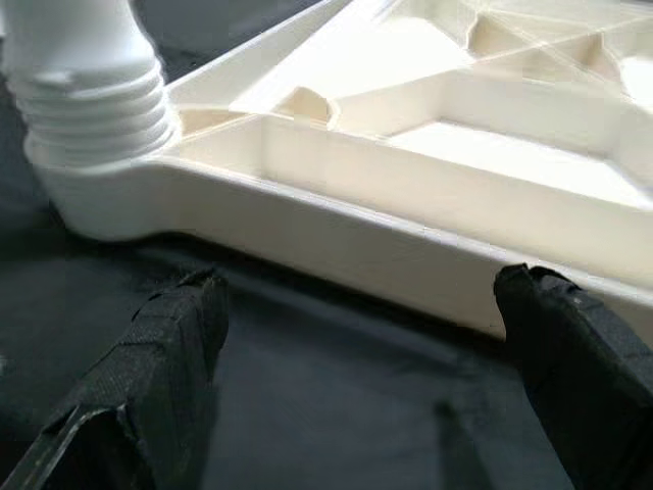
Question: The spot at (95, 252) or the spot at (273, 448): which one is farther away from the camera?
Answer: The spot at (95, 252).

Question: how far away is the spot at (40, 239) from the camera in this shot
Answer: 17.0 cm.

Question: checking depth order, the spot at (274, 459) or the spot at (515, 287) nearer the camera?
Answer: The spot at (515, 287).

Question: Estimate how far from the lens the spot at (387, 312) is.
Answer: 15.0 cm.

